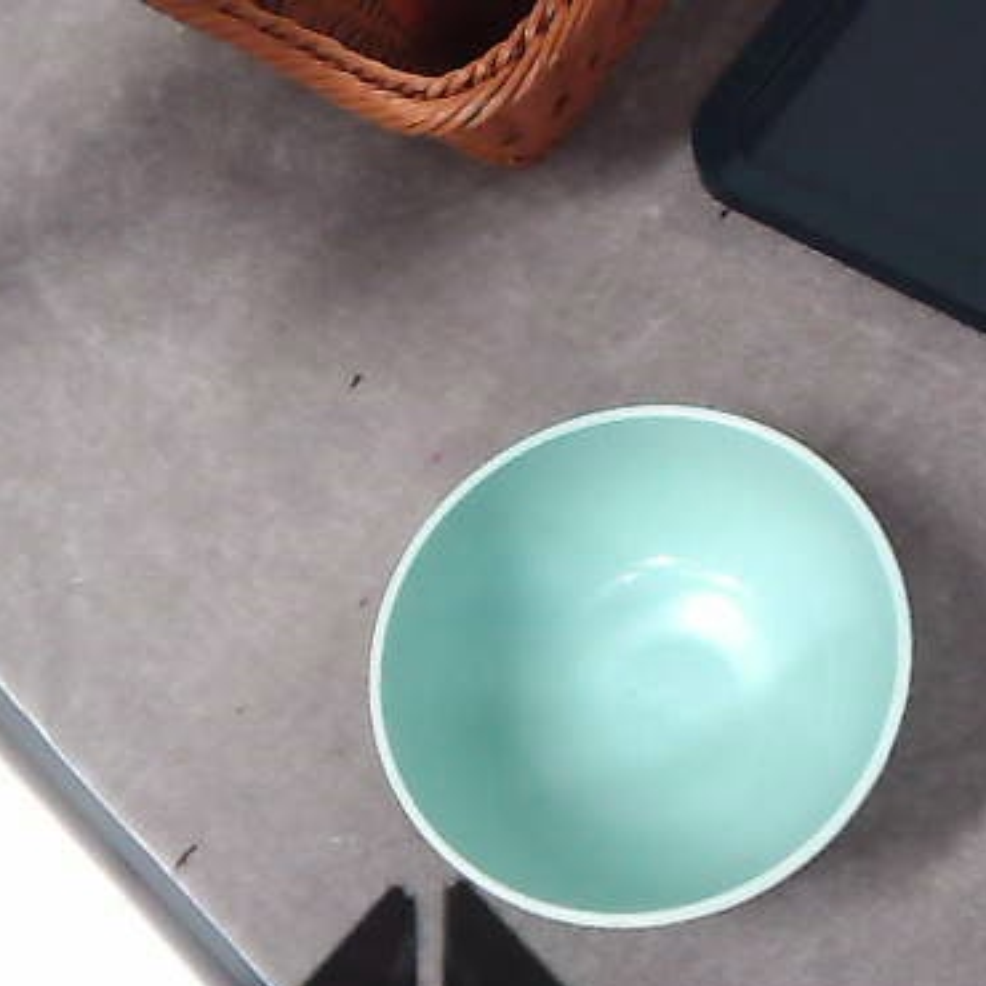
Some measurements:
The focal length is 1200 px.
Input: is the round mint-green ceramic bowl at pixel (x=643, y=640) more than 6 cm across
Yes or no?
Output: Yes
Input: If we moved the round mint-green ceramic bowl at pixel (x=643, y=640) instead of the camera, which way sideways would it need to go to be horizontally centred in the photo?
Output: Left
